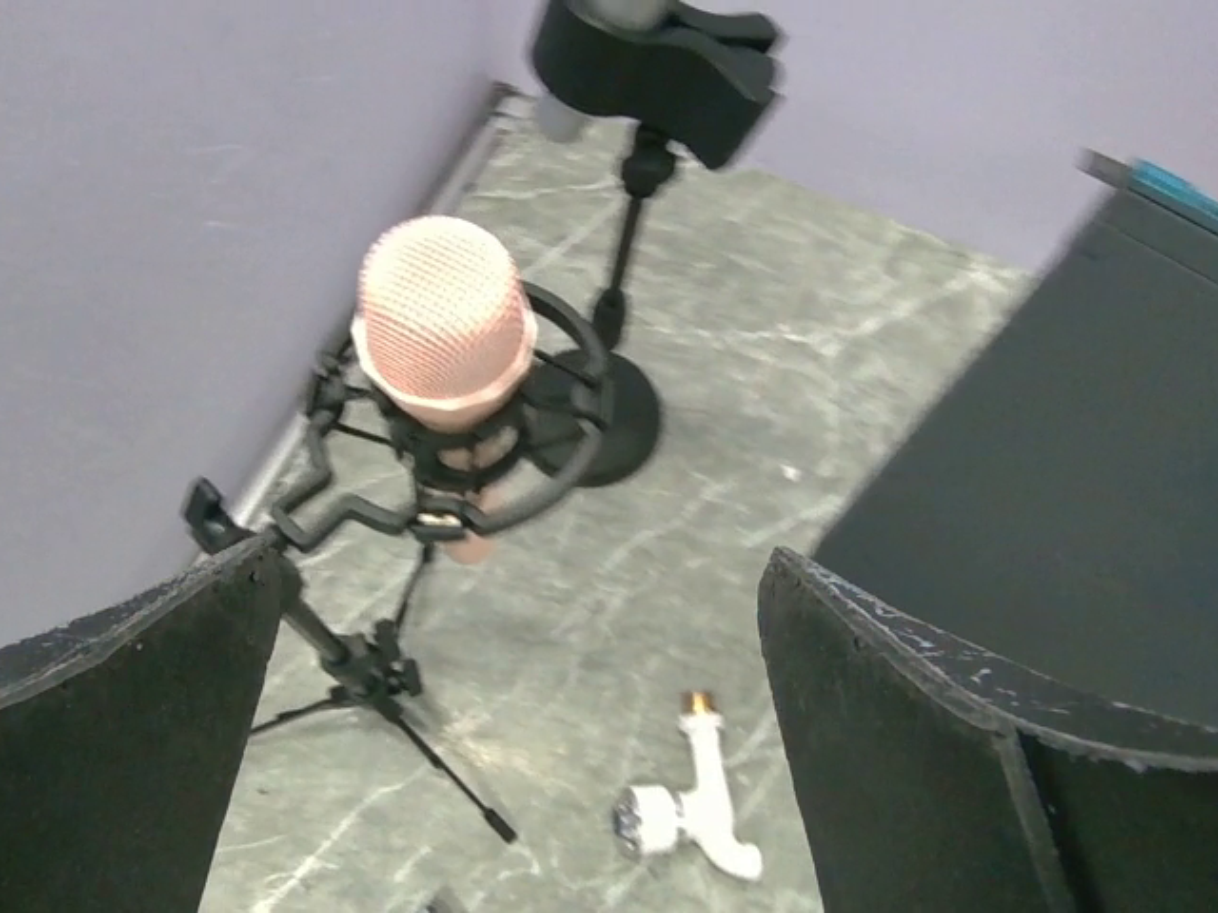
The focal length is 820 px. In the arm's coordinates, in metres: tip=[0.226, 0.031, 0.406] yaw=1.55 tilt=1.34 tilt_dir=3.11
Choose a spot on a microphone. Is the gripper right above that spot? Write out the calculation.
Microphone: pixel (444, 324)
Where the gripper would land: (487, 769)
Error right in the image ≈ -0.019 m
Error up in the image ≈ 0.071 m
Image right, in the arm's axes = (cos(yaw), sin(yaw)) = (cos(1.55), sin(1.55)) = (0.021, 1.000)
Image up, in the arm's axes = (-sin(yaw), cos(yaw)) = (-1.000, 0.021)
Move = error right × image right + error up × image up = -0.019 × (0.021, 1.000) + 0.071 × (-1.000, 0.021) = (-0.071, -0.018) m
Goal = tip + move = (0.226, 0.031) + (-0.071, -0.018) = (0.155, 0.013) m
Length of the move = √((-0.071)² + (-0.018)²) = 0.073 m
Lined up (within 0.02 m)? 0.073 ≥ 0.02, so no
